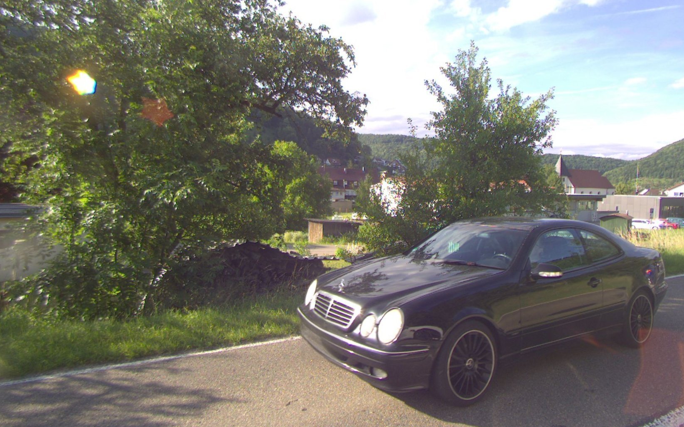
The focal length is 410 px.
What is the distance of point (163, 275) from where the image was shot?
7070 mm

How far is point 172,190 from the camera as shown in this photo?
5.21 metres

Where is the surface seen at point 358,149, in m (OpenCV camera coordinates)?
(0.43, -1.63, 10.74)

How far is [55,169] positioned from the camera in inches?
240

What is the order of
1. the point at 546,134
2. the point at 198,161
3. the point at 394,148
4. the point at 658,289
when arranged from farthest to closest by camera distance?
the point at 394,148 → the point at 546,134 → the point at 198,161 → the point at 658,289

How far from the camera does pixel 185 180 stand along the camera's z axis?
17.0ft

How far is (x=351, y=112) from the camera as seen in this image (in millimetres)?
10362

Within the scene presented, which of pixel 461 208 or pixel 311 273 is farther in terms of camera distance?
pixel 461 208

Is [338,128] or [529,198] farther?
[338,128]

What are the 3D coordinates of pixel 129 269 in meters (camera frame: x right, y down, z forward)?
(-2.97, 0.76, 5.84)

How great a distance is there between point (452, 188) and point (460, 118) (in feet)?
5.68

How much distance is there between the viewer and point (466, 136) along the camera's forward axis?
956 cm

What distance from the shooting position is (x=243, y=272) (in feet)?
26.1

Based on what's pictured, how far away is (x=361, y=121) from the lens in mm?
11881

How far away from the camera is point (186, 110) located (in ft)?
18.7

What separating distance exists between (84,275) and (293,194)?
1211 inches

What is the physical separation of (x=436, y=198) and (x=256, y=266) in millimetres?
5386

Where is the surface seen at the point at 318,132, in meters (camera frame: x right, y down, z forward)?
(-0.68, -2.33, 12.33)

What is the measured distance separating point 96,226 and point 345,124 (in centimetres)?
716

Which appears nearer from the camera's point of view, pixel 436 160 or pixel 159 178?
pixel 159 178

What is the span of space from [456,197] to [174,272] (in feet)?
21.3

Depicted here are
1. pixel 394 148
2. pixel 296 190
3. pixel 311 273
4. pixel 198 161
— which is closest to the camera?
pixel 198 161

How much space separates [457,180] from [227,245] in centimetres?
536
